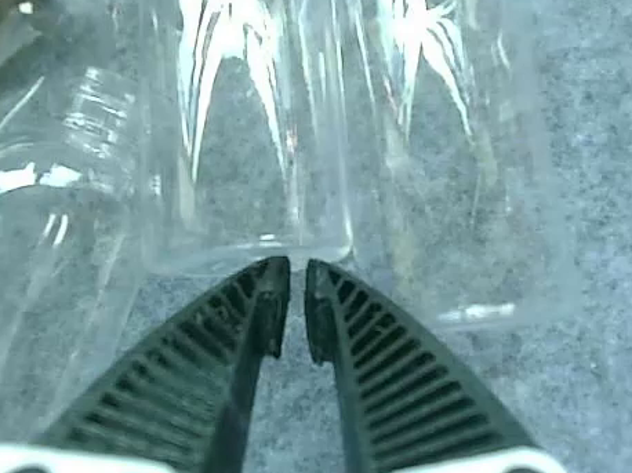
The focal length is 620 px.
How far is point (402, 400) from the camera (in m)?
0.088
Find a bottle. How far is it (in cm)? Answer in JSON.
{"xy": [247, 157], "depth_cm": 15.3}
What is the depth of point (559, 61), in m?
0.153
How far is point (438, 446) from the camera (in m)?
0.080
